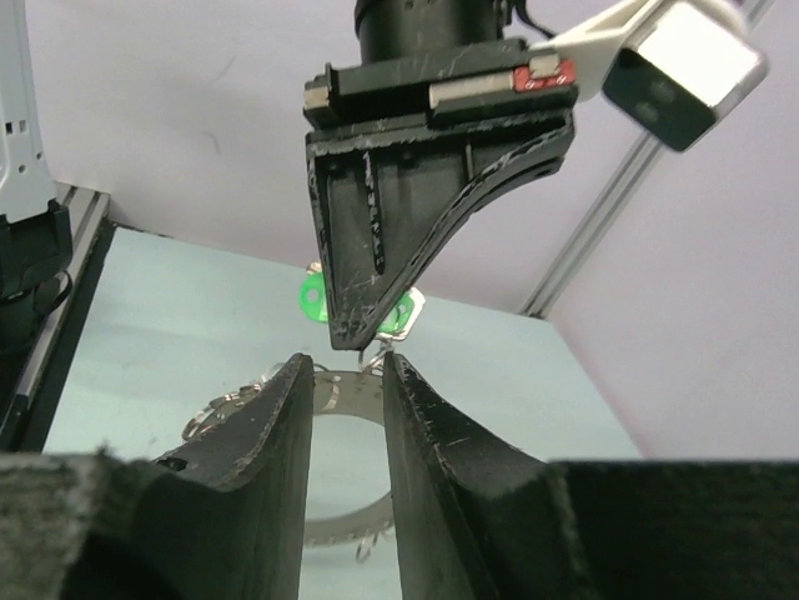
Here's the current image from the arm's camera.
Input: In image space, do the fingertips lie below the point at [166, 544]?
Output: no
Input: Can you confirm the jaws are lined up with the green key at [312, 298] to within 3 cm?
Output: no
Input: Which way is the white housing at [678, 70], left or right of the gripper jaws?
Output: right
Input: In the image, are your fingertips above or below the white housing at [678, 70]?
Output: below
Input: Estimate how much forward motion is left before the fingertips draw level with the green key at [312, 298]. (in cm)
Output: 6.5 cm
